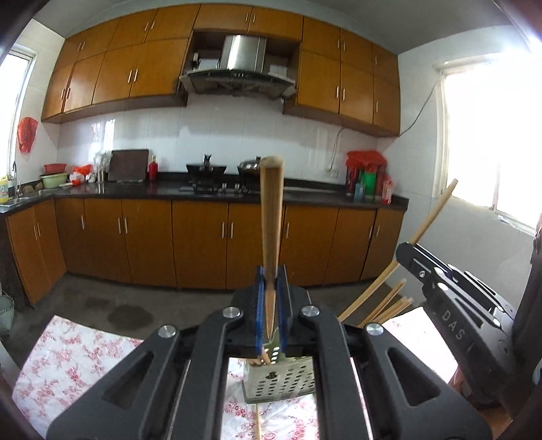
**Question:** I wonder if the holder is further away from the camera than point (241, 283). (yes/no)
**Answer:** No

